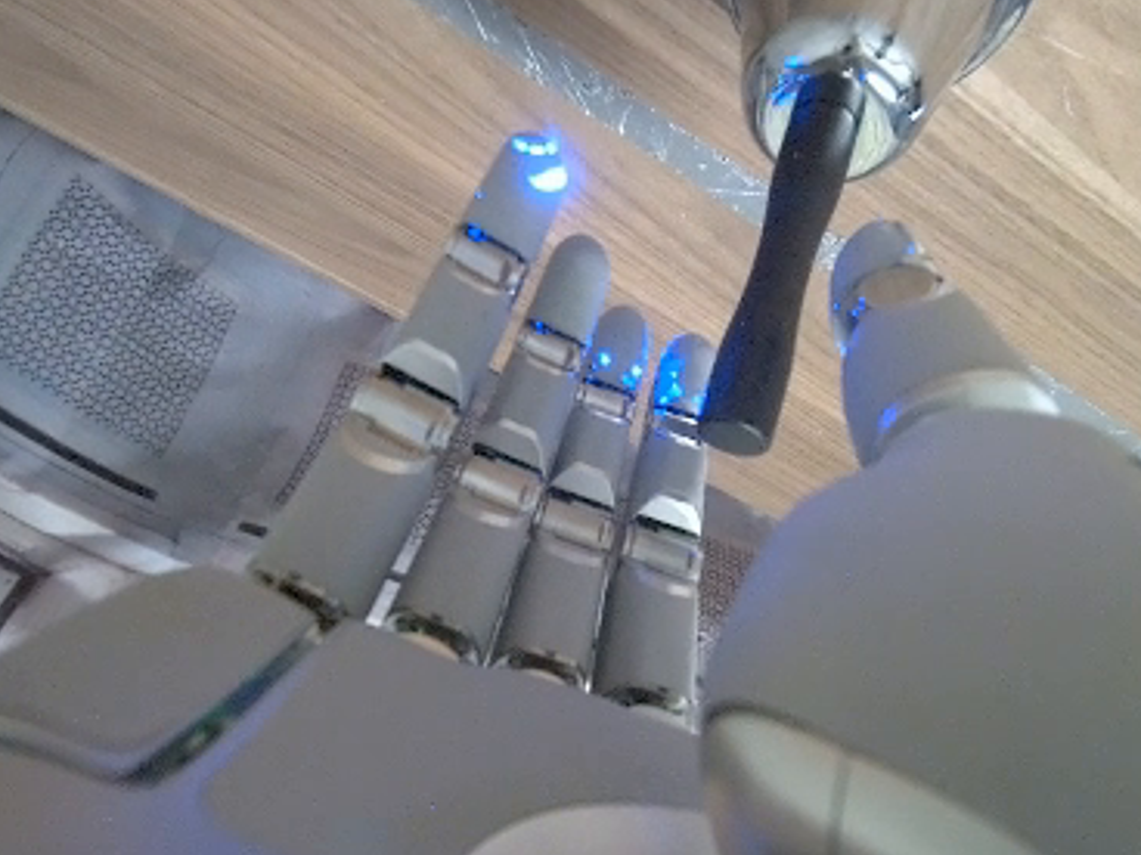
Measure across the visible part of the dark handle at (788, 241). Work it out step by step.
Actual size ≈ 8.0 cm
Endpoints: (728, 453), (836, 75)
Apparent size = √((836 - 728)² + (453 - 75)²) = 393 px
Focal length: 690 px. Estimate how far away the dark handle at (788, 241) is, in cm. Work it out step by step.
Distance from the camera = focal length · actual size / apparent size = 690 · 8.0 / 393 = 14.0 cm
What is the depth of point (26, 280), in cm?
38.5
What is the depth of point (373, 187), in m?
0.332
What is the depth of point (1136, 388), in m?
0.272
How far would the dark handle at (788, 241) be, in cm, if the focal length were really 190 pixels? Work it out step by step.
Distance from the camera = focal length · actual size / apparent size = 190 · 8.0 / 393 = 3.9 cm
